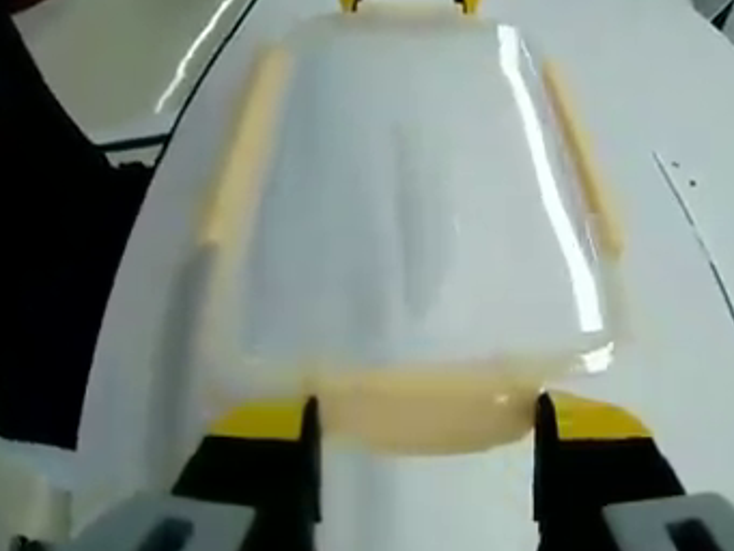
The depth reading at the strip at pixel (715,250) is 391 millimetres.
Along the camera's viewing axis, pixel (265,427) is 95 millimetres out.
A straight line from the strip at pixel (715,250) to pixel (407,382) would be 456 millimetres long.
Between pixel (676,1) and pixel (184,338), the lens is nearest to pixel (184,338).
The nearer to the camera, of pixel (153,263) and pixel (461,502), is pixel (461,502).
